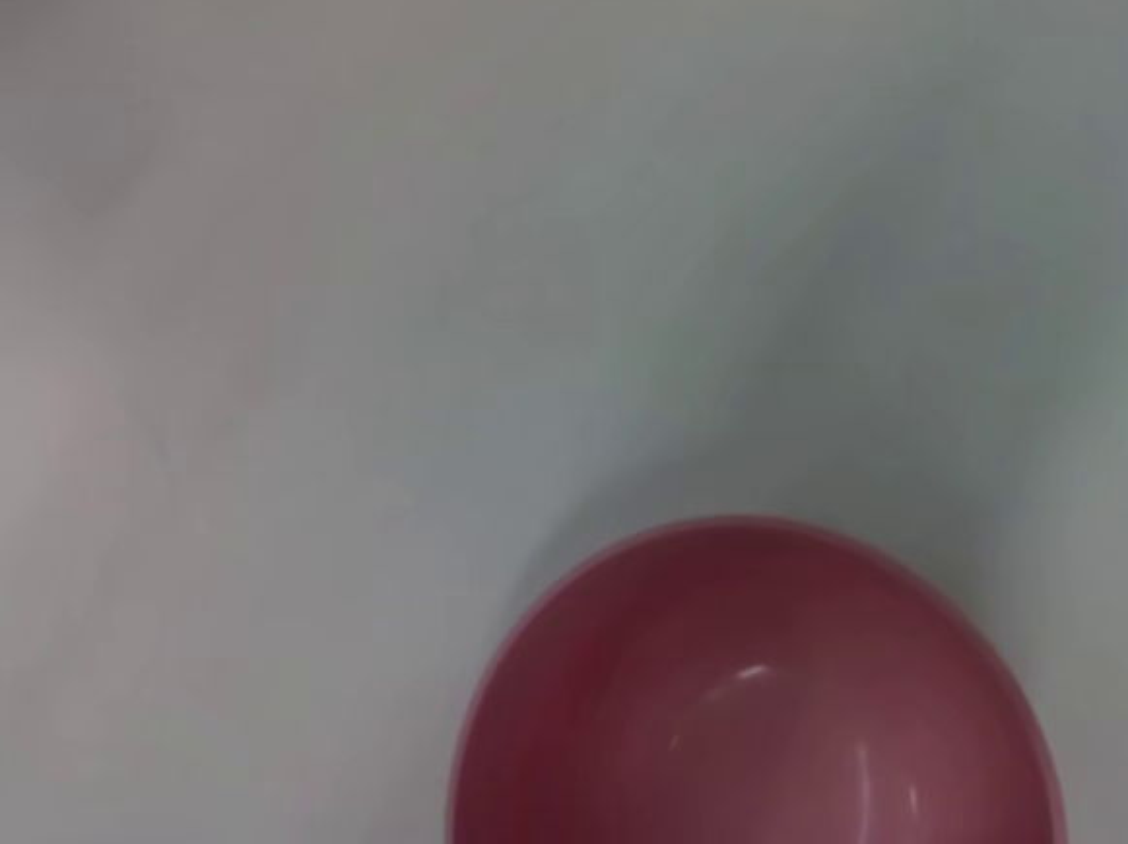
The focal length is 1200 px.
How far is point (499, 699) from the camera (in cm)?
32.0
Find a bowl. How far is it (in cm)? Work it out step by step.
Position in the image: (758, 691)
Edge pixels: (488, 681), (1016, 681)
Apparent size = 1016 - 488 = 528 px
Real size ≈ 13.3 cm
Distance from the camera = focal length × real size / apparent size = 1200 × 13.3 / 528 = 30.2 cm
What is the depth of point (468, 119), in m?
0.400
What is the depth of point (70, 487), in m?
0.400
